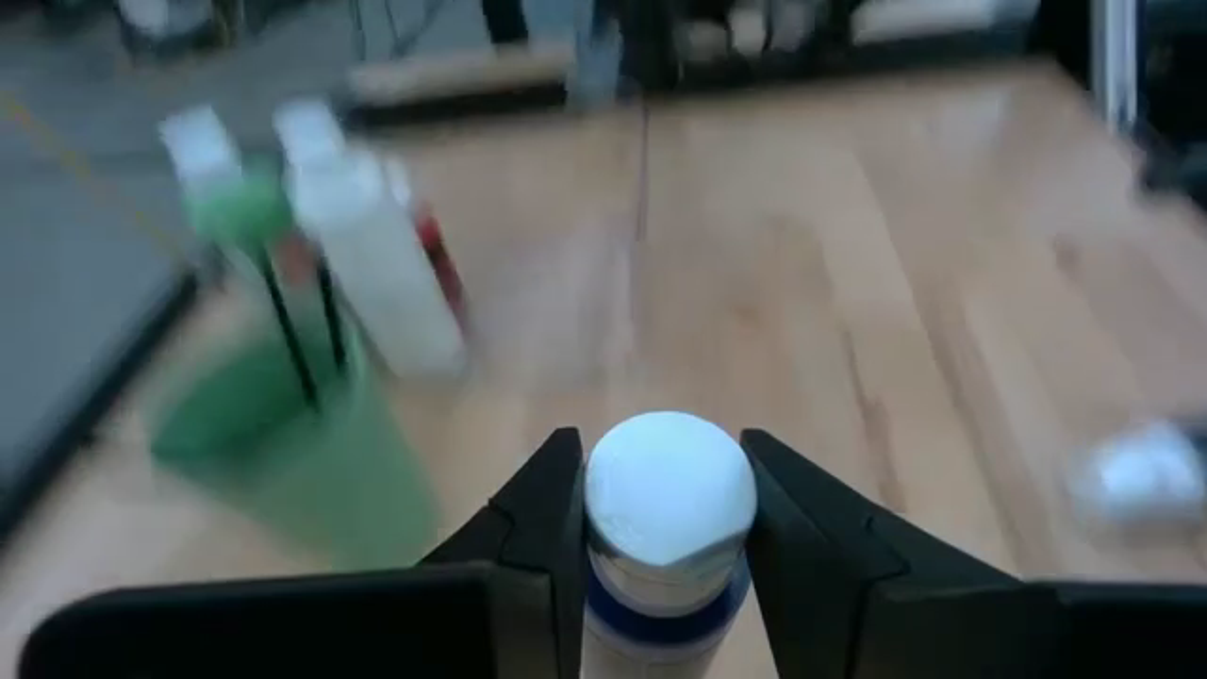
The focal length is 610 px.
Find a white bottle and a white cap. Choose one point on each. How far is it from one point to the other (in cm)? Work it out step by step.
White bottle: pixel (349, 191), depth ≈ 29.5 cm
White cap: pixel (308, 129), depth ≈ 28.7 cm
Gap in the image plane ≈ 3.2 cm
Depth gap = 29.5 - 28.7 = 0.8 cm
Distance = √(gap in the image plane² + depth gap²) = √(3.2² + 0.8²) = 3.3 cm
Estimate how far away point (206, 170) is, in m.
0.30
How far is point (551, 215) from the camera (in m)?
0.49
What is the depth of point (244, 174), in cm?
31.5
